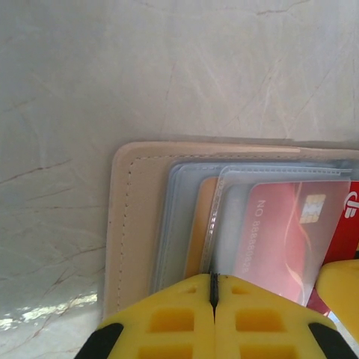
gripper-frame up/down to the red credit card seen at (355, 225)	0.009 m up
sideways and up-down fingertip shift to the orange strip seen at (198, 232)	0.005 m left and 0.021 m up
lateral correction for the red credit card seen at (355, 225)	Right
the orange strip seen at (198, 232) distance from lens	0.086 m
